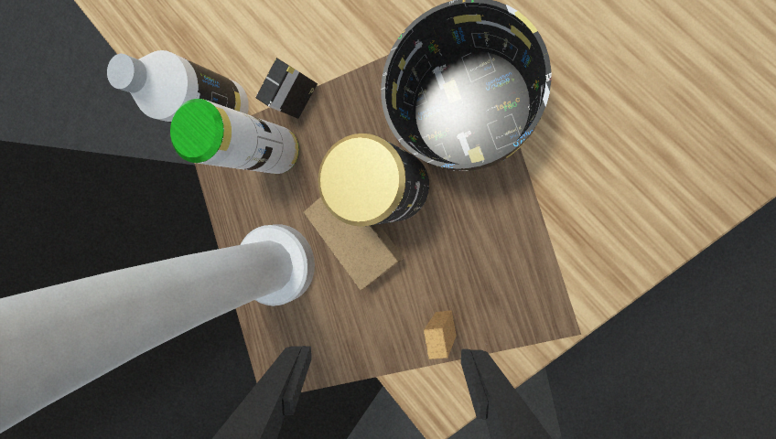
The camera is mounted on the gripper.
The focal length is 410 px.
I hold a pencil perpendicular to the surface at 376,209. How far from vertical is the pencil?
1°.
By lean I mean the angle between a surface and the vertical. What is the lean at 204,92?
0°.
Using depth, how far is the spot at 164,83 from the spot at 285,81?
0.11 m.
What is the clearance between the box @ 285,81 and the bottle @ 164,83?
0.05 m.
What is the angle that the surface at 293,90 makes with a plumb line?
0°.
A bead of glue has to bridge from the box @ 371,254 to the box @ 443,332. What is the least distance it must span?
0.06 m.
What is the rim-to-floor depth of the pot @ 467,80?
0.08 m.
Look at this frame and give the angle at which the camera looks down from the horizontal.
74°.
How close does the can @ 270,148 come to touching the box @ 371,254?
0.05 m.
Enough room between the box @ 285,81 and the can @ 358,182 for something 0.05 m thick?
Yes.
